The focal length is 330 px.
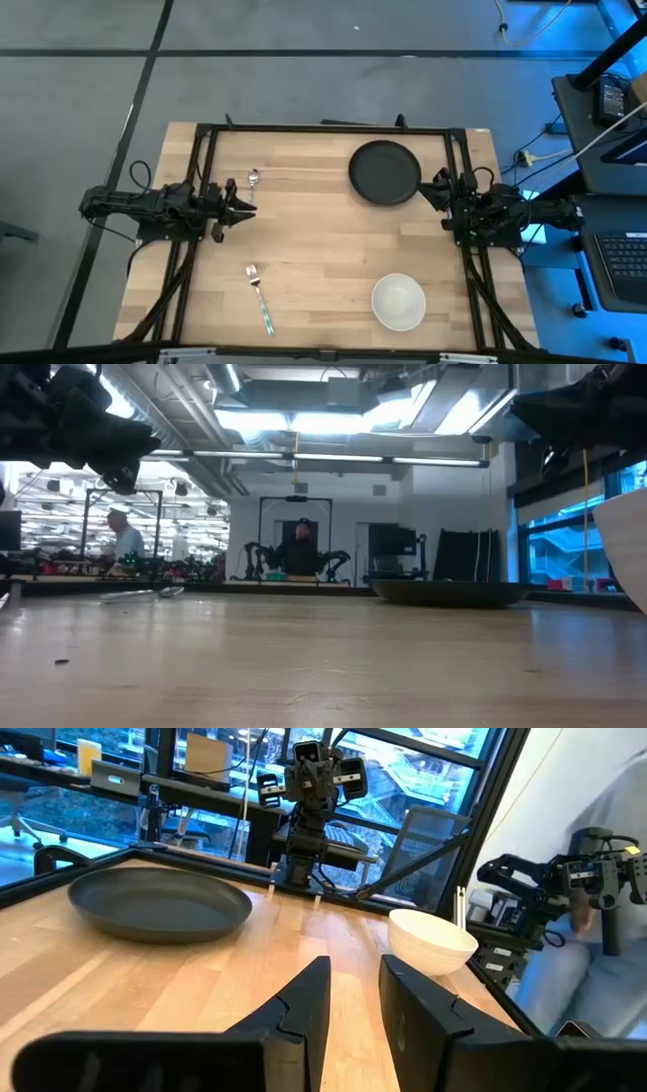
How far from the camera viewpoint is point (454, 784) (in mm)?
3336

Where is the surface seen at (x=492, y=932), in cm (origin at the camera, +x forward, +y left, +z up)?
(81.0, -41.1, -4.8)

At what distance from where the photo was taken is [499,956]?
2.694ft

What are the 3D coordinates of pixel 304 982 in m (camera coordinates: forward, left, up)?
(0.081, 0.005, -0.017)

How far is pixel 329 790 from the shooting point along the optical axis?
1.793 feet

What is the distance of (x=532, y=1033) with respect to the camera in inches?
17.64

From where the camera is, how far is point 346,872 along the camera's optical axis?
1.158m

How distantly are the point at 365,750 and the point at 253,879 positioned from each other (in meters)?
2.926

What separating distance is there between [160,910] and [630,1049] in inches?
22.20

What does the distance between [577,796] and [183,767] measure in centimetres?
343.6

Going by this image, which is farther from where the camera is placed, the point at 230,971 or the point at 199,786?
the point at 199,786

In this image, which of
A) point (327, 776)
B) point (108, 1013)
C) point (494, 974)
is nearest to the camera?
point (108, 1013)

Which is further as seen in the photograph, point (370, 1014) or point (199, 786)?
point (199, 786)

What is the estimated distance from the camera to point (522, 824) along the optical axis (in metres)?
3.088

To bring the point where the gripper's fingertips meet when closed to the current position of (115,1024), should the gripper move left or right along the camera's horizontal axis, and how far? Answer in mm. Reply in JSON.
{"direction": "left", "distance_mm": 198}

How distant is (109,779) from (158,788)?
3.165 ft

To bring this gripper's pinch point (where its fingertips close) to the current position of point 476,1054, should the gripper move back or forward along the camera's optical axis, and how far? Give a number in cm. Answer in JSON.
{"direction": "back", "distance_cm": 6.0}

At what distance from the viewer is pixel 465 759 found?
3.251 m

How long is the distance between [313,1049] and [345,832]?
130.3 cm

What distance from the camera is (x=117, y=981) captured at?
340mm

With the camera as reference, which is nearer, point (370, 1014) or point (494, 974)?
point (370, 1014)

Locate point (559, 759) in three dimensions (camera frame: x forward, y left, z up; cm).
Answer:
(288.8, -207.9, 137.1)

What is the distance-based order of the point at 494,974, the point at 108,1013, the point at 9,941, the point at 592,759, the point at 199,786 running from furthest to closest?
the point at 592,759, the point at 199,786, the point at 494,974, the point at 9,941, the point at 108,1013

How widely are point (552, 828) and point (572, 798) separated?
296mm

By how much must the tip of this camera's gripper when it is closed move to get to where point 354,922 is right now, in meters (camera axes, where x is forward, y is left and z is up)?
(0.580, -0.048, 0.000)

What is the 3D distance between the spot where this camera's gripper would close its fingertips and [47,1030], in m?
0.296

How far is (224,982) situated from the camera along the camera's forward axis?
0.388 meters
